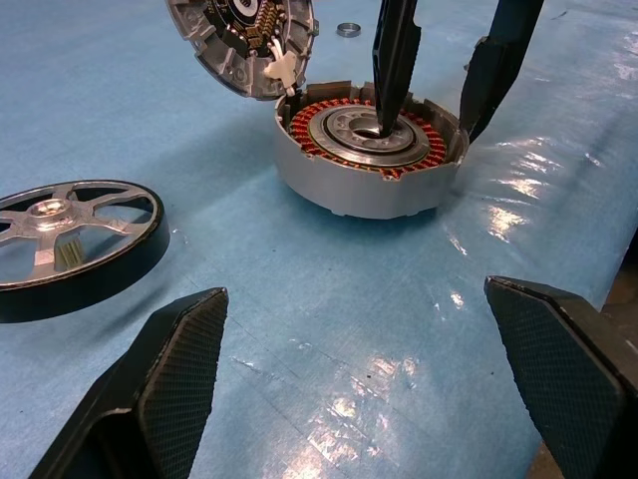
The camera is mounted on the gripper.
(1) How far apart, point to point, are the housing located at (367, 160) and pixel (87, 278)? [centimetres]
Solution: about 11.8 centimeters
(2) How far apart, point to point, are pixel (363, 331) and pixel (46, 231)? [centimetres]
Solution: about 12.4 centimeters
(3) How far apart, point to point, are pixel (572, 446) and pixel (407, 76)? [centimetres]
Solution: about 15.3 centimeters
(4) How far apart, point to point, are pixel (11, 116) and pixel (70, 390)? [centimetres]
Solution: about 20.2 centimeters
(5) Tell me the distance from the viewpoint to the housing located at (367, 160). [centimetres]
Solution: about 17.3 centimeters
